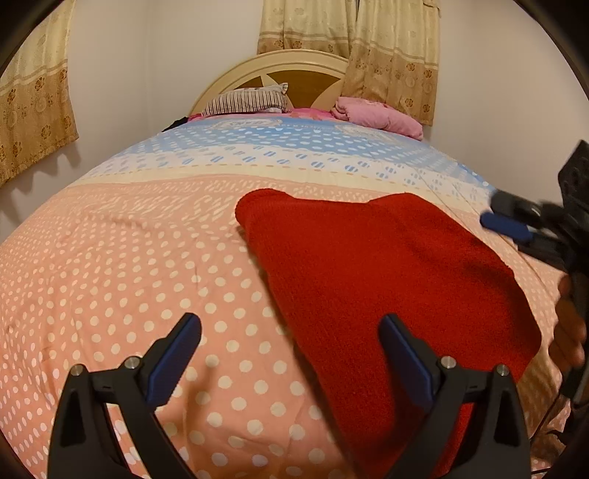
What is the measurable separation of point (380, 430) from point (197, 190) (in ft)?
1.260

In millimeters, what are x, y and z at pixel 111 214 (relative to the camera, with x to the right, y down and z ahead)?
(-286, -61, 280)

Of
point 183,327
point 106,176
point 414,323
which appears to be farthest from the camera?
point 106,176

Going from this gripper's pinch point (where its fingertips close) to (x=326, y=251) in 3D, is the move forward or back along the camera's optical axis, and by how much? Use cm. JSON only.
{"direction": "forward", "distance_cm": 3.7}

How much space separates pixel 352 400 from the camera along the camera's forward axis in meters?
0.093

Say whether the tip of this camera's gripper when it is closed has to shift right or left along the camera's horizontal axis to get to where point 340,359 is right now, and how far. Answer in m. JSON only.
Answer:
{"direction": "right", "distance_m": 0.028}

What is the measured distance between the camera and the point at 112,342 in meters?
0.136

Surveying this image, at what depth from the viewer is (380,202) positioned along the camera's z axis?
0.244 meters

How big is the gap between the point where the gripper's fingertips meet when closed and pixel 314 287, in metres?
0.025

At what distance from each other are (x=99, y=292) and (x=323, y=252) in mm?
223

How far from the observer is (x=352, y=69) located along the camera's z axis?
4.158ft

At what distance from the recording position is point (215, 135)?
737 millimetres

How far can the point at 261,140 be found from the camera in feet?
2.058

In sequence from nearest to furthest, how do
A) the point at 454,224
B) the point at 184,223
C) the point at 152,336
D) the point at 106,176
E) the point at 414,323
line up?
1. the point at 414,323
2. the point at 152,336
3. the point at 454,224
4. the point at 184,223
5. the point at 106,176

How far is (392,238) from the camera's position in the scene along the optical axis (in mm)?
190

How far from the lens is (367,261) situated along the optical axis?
16.4cm

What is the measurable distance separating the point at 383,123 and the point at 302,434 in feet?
4.873

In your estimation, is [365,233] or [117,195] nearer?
[365,233]

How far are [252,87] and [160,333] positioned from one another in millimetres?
1919

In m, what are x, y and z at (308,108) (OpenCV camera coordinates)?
(0.161, -1.107, 1.490)

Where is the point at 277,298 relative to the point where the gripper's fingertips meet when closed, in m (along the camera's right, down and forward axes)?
(-0.007, -0.001, 0.028)

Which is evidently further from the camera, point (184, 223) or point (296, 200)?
point (184, 223)

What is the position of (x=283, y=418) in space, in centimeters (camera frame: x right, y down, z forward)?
(-0.3, 10.3, 11.3)

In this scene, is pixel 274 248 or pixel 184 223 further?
pixel 184 223

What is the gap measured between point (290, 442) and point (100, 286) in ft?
0.744

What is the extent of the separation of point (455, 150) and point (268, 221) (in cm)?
236.0

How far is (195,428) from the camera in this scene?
0.330 feet
